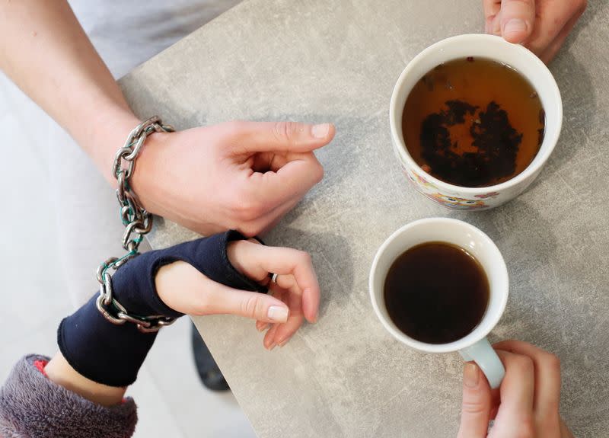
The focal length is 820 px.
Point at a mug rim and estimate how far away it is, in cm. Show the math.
Pixel: (543, 148)
Endpoints: (389, 107), (561, 122)
Span in the image = sqrt((561 - 389)**2 + (122 - 107)**2) = 173 px
Real span ~ 9.6 cm
Depth = focal length * real span / span in the image = 820 * 9.6 / 173 = 45.5 cm
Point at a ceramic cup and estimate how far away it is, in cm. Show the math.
Pixel: (489, 52)
Endpoints: (448, 206), (500, 37)
Span in the image = sqrt((500 - 448)**2 + (206 - 37)**2) = 177 px
Real span ~ 10.1 cm
Depth = focal length * real span / span in the image = 820 * 10.1 / 177 = 46.8 cm
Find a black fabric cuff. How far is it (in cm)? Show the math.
Pixel: (189, 253)
Endpoints: (113, 289), (246, 238)
Span in the image = sqrt((246 - 113)**2 + (289 - 238)**2) = 142 px
Real span ~ 8.8 cm
Depth = focal length * real span / span in the image = 820 * 8.8 / 142 = 50.8 cm
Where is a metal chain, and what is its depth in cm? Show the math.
Pixel: (132, 228)
Endpoints: (122, 323), (138, 125)
Span in the image = sqrt((138 - 122)**2 + (323 - 125)**2) = 199 px
Real span ~ 12.8 cm
Depth = focal length * real span / span in the image = 820 * 12.8 / 199 = 52.7 cm
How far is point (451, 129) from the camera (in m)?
0.489
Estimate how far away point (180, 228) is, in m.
0.534
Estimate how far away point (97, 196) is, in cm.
62.0
